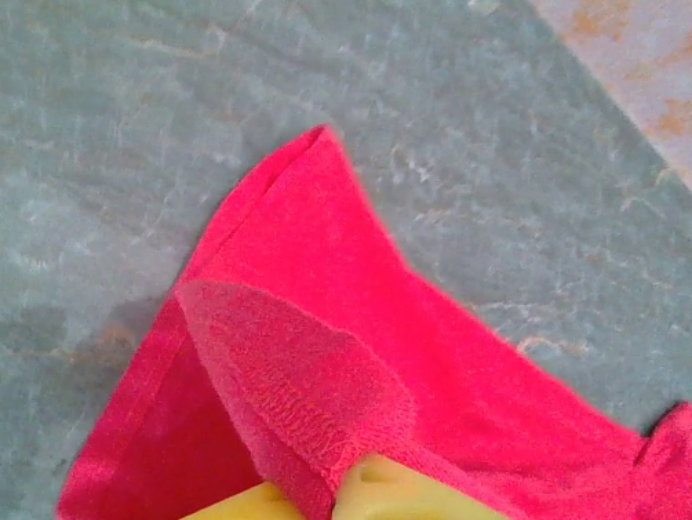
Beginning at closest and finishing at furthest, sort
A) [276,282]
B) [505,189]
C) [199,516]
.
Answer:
[199,516] → [276,282] → [505,189]

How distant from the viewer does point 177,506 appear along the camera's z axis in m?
0.288

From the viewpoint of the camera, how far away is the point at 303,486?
78 mm

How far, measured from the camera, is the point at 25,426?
266mm

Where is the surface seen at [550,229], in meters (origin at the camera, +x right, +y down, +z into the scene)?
(0.178, -0.026, 0.481)

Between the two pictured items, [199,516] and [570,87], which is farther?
[570,87]

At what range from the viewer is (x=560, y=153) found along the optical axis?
1.638 ft

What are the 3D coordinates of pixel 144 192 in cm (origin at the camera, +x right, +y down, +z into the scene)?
(-11.7, -3.9, 30.9)

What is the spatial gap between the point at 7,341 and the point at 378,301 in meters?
0.223

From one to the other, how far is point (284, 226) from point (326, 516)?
28.4cm

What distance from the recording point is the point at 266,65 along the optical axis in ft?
1.176

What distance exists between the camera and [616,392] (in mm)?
504

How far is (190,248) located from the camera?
0.319 metres

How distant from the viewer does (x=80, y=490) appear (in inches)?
10.65

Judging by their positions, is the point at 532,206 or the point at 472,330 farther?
the point at 532,206

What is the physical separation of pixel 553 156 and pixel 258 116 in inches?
11.02

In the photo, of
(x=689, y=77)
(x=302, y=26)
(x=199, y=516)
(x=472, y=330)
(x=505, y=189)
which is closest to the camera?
(x=199, y=516)

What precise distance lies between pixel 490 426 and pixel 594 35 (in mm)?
362

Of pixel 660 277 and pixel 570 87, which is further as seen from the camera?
pixel 660 277

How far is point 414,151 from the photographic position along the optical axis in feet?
1.355

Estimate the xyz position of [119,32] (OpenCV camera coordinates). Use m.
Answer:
(-0.132, -0.132, 0.312)

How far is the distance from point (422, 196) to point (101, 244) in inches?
9.02

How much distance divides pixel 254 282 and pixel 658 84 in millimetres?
434
